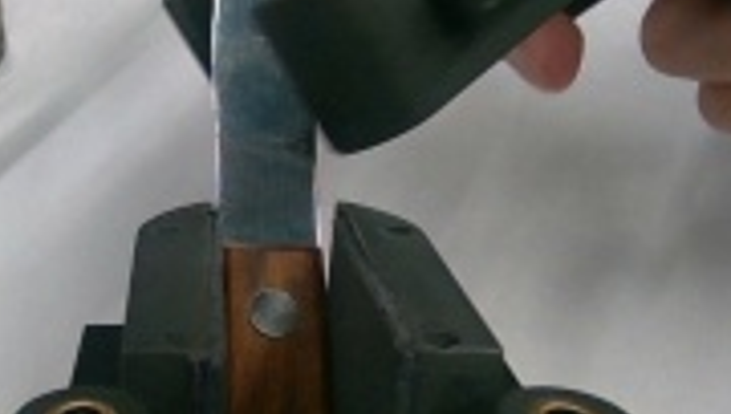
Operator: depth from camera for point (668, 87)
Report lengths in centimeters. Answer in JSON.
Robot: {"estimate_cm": 30}
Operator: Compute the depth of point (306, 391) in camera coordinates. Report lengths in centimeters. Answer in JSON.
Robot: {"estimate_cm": 8}
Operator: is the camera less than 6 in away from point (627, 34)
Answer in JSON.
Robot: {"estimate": false}
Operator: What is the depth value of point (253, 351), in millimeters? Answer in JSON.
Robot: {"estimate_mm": 88}
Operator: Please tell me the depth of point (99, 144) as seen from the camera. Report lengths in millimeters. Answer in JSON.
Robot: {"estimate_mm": 235}
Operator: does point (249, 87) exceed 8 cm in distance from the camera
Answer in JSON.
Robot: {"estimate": true}
